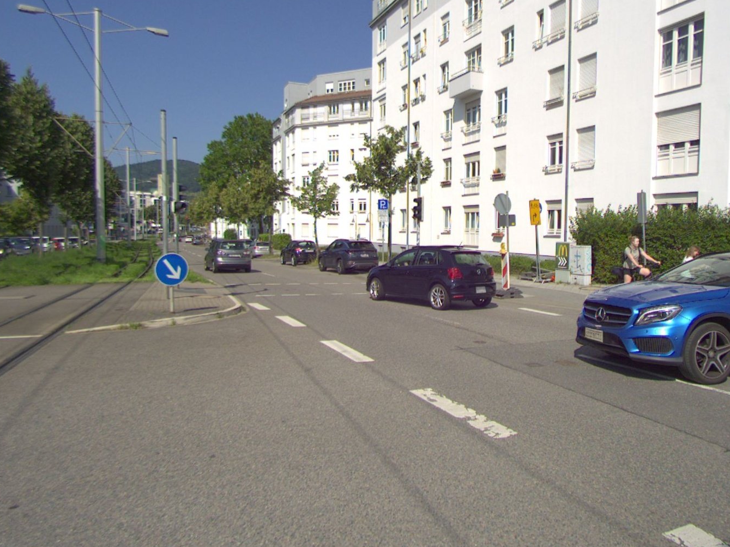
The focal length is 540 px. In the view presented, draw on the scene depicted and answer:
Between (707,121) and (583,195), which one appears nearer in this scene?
(707,121)

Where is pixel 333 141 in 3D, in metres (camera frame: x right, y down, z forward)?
(-3.63, -14.95, 63.93)

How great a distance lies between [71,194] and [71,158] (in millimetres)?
2819

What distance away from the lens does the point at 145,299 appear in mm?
13016

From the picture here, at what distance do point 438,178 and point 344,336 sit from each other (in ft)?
84.4

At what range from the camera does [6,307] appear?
12.1 m

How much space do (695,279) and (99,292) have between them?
46.5 feet

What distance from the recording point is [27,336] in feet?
28.0

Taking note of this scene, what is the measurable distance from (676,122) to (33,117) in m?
33.7

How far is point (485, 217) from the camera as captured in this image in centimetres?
2836

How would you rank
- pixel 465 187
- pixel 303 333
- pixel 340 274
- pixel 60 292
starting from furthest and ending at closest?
pixel 465 187 > pixel 340 274 > pixel 60 292 > pixel 303 333

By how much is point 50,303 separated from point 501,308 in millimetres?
10362

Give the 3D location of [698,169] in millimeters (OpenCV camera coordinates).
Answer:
(11088, -3307, 16955)

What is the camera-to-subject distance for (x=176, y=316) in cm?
1007

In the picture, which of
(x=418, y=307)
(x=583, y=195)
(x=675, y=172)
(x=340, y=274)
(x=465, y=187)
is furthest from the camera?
(x=465, y=187)

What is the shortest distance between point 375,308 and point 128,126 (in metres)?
21.7

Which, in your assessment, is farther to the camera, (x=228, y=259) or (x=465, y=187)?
(x=465, y=187)

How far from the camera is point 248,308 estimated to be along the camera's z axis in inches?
495

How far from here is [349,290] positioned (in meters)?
17.6

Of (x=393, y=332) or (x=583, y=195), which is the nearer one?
(x=393, y=332)

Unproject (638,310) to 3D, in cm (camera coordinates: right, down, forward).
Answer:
(317, 42, 603)

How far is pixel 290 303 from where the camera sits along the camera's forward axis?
45.1 ft

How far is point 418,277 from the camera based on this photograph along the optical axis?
43.2 feet
